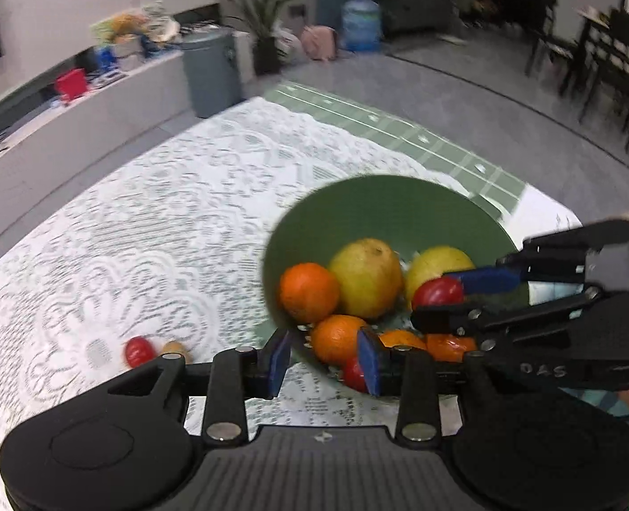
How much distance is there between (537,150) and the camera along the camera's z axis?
121.9 cm

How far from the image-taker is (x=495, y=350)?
0.416 feet

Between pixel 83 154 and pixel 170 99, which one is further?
pixel 170 99

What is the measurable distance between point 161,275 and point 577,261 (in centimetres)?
35.5

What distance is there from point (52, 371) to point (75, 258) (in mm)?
153

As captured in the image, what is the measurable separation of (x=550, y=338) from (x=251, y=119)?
0.54m

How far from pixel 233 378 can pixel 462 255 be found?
21.8 cm

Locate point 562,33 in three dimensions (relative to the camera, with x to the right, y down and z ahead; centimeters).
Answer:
(209.4, -190.4, 173.4)

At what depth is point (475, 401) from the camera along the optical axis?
6.9cm

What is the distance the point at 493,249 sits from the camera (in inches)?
9.69

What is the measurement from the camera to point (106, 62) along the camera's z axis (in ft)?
3.88

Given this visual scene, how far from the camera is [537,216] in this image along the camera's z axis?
1.194 ft

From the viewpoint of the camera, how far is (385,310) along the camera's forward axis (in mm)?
253

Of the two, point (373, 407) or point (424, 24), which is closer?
point (373, 407)

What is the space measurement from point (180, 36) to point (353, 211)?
1653 mm

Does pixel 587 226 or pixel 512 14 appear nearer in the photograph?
pixel 587 226

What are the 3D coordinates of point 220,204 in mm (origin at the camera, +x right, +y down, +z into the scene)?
(-113, -61, 387)

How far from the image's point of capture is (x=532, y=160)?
116.4 centimetres

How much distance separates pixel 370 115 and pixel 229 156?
0.25 metres

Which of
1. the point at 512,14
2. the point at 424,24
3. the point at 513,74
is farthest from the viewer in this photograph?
the point at 512,14

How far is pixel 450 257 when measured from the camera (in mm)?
246

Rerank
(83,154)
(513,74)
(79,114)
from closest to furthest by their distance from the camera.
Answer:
1. (79,114)
2. (83,154)
3. (513,74)

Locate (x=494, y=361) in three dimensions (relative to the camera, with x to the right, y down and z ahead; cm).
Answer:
(5.4, 3.2, 8.6)
